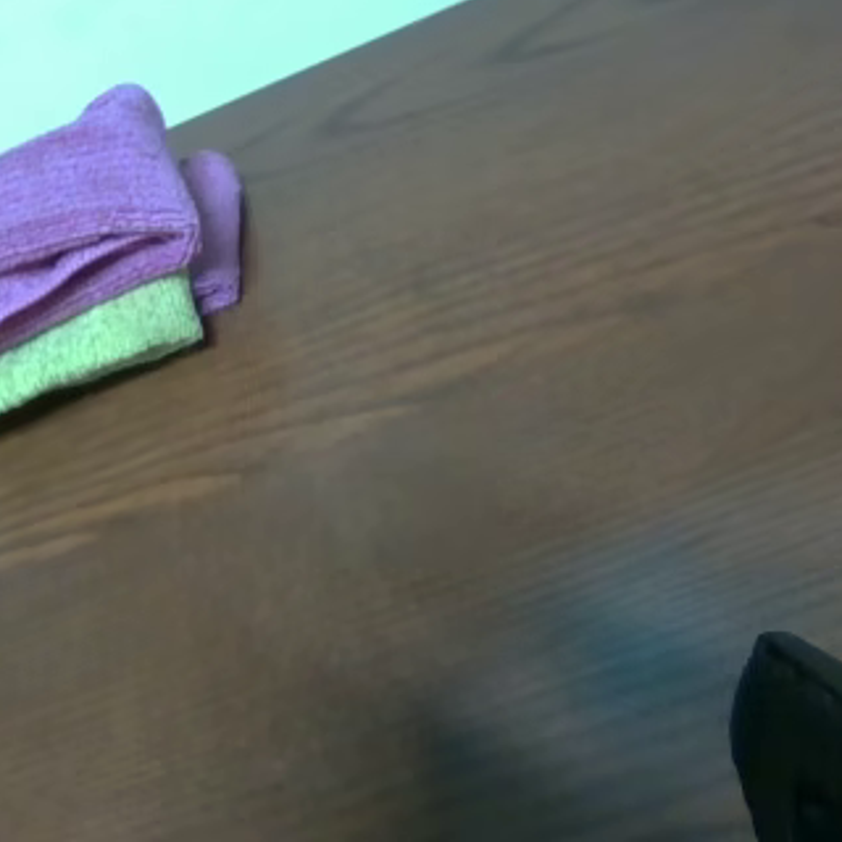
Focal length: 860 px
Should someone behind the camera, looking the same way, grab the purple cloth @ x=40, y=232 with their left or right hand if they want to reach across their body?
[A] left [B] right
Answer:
[B] right
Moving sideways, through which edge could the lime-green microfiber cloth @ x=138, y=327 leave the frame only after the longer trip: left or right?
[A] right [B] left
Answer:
[A] right
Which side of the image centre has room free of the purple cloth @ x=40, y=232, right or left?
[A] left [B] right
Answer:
[B] right
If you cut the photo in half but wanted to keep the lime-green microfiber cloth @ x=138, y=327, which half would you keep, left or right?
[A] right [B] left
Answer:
[B] left
